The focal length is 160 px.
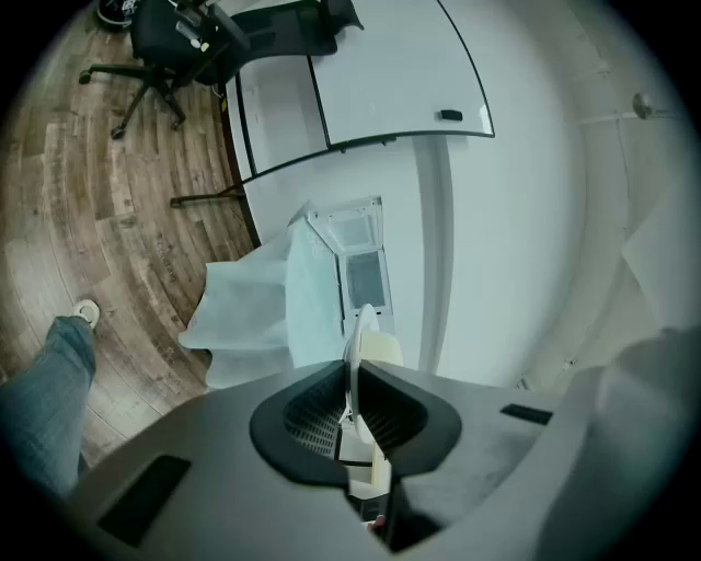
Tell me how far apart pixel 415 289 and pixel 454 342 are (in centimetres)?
65.5

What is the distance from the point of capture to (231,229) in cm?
102.6

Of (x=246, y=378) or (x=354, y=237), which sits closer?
(x=246, y=378)

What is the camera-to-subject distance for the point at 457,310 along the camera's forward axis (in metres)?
1.190

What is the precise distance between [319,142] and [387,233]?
763mm

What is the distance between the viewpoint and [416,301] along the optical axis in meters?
1.357

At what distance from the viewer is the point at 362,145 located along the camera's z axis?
679 millimetres

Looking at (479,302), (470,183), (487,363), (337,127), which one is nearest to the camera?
(337,127)

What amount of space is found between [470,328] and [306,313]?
4.838 feet

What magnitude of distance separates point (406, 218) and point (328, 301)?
818 millimetres

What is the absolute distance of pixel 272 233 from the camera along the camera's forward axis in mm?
1186

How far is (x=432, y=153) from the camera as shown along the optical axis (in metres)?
0.863

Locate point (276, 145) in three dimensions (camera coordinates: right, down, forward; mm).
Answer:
(-500, -919, 882)

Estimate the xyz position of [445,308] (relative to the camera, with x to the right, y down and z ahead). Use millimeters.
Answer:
(780, 231, 1244)

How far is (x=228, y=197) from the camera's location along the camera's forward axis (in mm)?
988

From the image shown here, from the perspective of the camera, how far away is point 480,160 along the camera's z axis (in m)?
0.725

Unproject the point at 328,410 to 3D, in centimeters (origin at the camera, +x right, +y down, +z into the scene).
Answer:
(-1.3, 7.6, 8.1)

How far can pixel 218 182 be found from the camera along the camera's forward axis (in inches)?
35.11

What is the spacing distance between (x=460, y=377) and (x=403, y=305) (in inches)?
50.53

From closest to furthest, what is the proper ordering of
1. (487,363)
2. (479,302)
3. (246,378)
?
(246,378), (479,302), (487,363)

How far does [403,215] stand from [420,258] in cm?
34.6

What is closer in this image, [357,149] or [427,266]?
[357,149]

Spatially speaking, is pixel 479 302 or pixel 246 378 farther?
pixel 479 302
